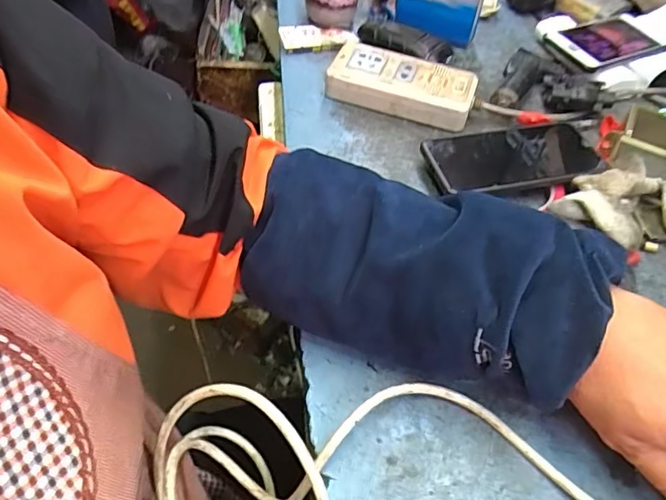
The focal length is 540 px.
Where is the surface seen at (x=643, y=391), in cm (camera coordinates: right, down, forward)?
(16.3, 7.4, 27.9)

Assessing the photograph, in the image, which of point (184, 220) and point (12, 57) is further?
point (184, 220)

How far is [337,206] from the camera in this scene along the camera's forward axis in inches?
13.55

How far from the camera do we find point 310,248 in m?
0.34

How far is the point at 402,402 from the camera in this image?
35.5cm

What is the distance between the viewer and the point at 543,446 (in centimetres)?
33.8

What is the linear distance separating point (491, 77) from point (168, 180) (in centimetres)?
44.3

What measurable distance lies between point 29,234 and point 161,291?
0.17 meters

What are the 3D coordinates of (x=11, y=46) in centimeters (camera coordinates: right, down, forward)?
(-13.1, -8.3, 22.6)

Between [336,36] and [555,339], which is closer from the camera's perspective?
[555,339]

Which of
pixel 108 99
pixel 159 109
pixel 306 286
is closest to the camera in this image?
pixel 108 99

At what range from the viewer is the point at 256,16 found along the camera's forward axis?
2.530ft

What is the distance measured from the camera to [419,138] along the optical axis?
1.764ft

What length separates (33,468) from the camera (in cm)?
21.9

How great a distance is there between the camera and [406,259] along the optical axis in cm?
31.5

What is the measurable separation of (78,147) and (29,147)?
0.096 feet

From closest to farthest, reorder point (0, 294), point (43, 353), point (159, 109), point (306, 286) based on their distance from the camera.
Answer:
point (0, 294) → point (43, 353) → point (159, 109) → point (306, 286)

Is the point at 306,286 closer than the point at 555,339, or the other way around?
the point at 555,339

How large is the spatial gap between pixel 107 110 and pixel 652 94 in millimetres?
585

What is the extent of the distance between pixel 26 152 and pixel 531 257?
9.98 inches

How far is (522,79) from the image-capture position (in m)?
0.57

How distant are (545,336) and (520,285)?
0.098 feet

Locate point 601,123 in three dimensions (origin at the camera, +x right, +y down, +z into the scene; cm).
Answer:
(28.4, -13.4, 55.2)
